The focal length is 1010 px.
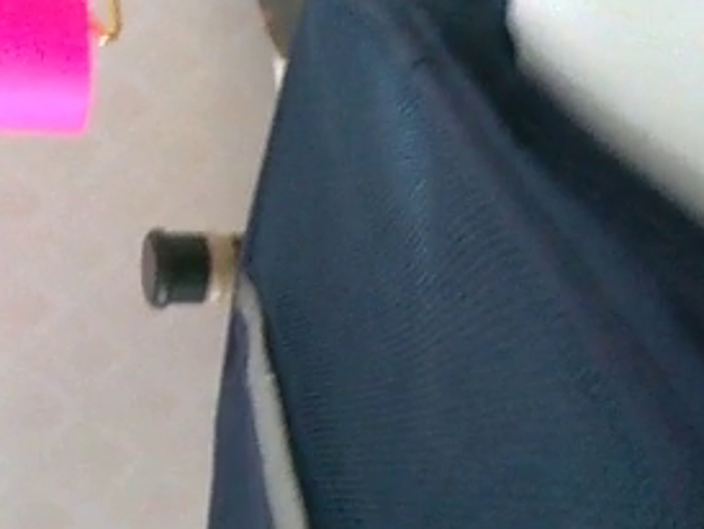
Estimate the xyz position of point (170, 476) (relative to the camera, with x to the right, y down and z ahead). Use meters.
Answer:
(-0.115, 0.138, 0.669)

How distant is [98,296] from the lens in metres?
0.68

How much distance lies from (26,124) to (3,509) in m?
0.28

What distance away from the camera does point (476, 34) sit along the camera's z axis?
18.6cm

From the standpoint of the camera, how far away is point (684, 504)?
0.313 ft

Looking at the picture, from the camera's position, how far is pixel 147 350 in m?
0.68

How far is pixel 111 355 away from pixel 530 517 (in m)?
0.58

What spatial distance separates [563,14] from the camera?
14.9 cm

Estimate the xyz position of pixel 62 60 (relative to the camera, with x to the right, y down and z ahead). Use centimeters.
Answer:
(-11.2, -8.0, 43.3)

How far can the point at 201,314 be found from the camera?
2.284 ft

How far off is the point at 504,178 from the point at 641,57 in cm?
2.5

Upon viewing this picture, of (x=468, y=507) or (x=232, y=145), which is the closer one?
(x=468, y=507)

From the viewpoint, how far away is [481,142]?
14.9 cm

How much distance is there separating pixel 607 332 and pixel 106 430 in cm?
58.6

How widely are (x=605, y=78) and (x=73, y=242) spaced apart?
57.9 cm

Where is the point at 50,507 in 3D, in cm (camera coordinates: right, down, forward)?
(-18.2, 15.0, 64.3)

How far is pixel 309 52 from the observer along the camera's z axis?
231 mm

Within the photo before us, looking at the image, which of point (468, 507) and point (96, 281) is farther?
point (96, 281)

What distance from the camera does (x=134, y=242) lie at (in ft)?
2.28

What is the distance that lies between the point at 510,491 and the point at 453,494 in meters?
0.01
